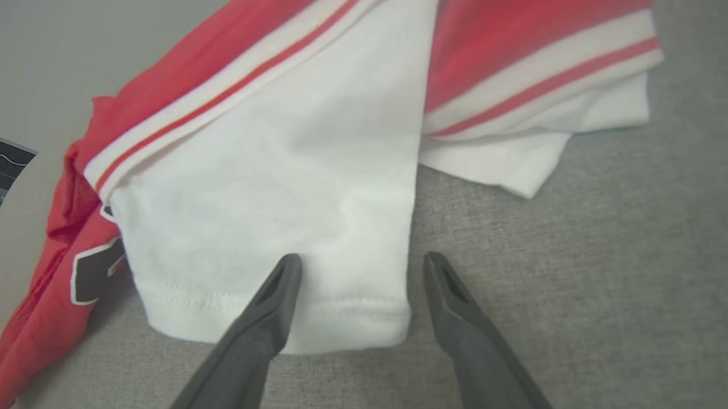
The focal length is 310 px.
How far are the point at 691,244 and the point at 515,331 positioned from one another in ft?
0.156

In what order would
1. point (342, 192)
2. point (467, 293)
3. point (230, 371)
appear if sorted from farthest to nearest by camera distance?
point (342, 192)
point (467, 293)
point (230, 371)

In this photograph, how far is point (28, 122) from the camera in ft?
2.349

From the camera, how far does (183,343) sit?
0.129 metres

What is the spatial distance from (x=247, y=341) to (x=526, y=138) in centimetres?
10.1

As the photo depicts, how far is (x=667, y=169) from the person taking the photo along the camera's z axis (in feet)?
0.276

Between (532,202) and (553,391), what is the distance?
0.175ft

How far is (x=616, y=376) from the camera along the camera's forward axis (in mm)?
67

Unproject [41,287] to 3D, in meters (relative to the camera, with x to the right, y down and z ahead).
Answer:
(-0.177, 0.045, 0.153)

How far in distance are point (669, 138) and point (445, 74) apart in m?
0.067

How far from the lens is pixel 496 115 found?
94 millimetres

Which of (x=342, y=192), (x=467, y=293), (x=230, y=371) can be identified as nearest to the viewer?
(x=230, y=371)

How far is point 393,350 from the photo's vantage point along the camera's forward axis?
0.092 m

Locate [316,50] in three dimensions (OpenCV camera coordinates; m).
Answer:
(-0.015, -0.048, 0.100)

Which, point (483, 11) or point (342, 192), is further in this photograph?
point (342, 192)

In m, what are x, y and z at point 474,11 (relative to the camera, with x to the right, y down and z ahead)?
(0.029, -0.051, 0.085)

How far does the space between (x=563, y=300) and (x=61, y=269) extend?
20.6cm

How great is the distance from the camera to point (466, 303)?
7.9cm

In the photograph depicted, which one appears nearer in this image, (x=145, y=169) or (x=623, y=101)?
(x=623, y=101)

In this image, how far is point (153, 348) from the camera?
0.455ft

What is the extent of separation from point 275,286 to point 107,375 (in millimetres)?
149

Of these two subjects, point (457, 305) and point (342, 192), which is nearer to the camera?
point (457, 305)

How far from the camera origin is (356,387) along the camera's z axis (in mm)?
91
